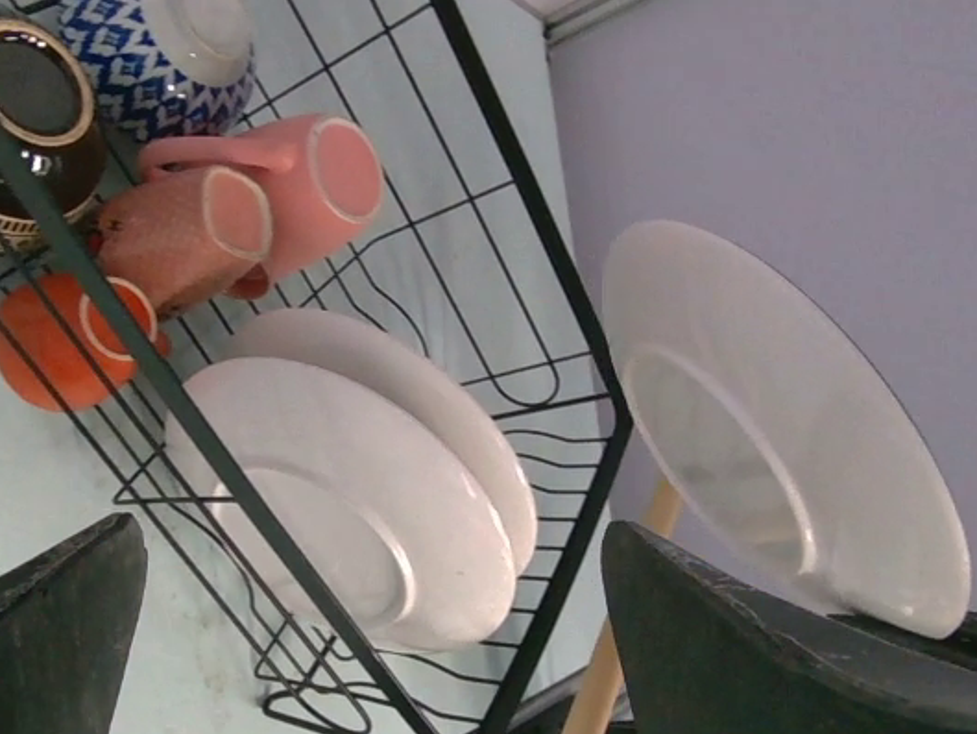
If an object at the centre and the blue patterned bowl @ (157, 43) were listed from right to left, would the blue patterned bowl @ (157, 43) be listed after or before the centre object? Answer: after
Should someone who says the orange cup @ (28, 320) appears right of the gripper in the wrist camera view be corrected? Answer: yes
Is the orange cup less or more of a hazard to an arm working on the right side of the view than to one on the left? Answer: less
